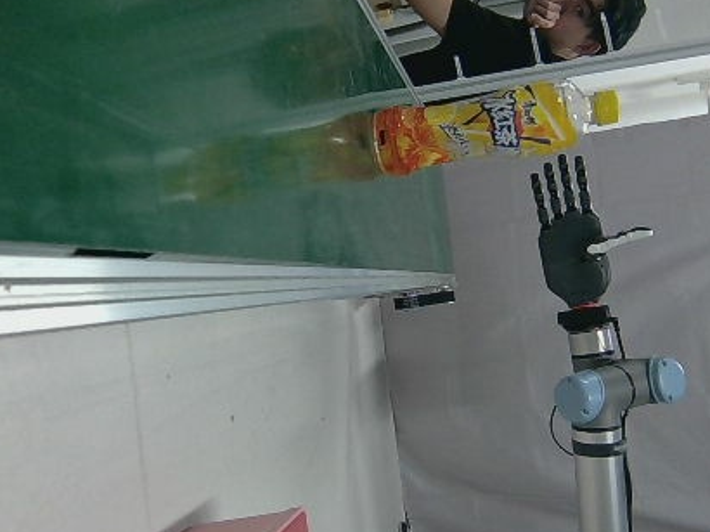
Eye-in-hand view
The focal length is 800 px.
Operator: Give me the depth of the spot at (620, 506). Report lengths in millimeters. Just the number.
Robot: 1251
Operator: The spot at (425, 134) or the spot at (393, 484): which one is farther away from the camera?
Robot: spot at (393, 484)
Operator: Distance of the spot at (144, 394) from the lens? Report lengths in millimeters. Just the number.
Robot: 677
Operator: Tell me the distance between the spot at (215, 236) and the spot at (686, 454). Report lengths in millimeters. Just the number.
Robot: 1618
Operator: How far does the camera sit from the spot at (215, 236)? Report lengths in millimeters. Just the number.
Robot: 304
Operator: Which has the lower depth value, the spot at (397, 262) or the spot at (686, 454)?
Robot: spot at (397, 262)
